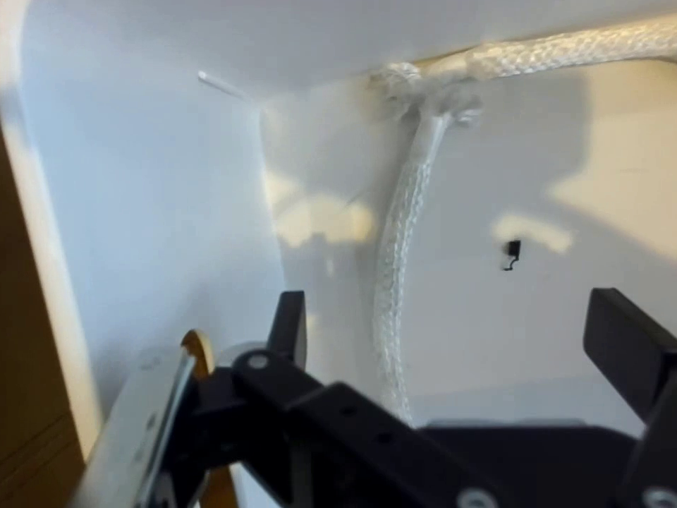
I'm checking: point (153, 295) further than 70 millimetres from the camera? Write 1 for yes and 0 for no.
1
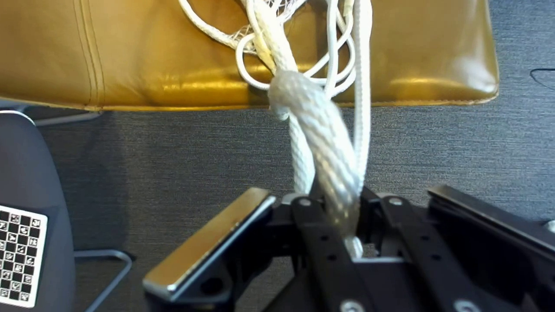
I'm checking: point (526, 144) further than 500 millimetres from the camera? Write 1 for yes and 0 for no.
1
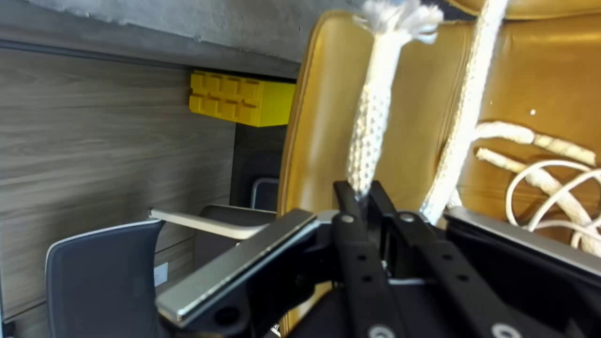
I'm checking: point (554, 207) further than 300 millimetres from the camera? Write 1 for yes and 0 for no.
1
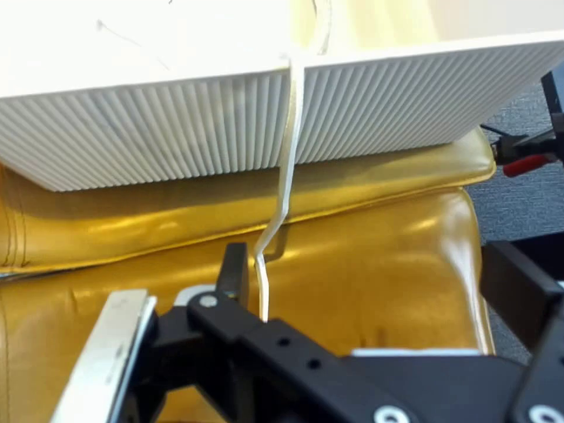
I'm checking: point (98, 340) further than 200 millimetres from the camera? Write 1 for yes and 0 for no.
0
